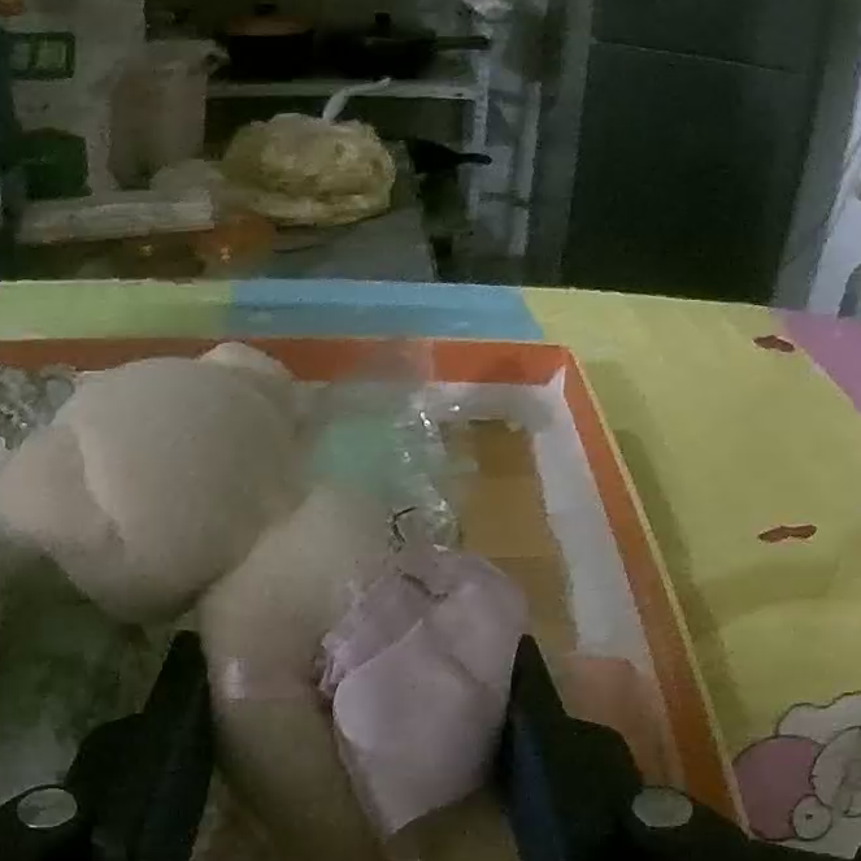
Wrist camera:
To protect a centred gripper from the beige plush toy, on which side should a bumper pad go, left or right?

Left.

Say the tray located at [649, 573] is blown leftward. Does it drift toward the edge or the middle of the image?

The middle.

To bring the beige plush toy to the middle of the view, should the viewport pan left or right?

Left.

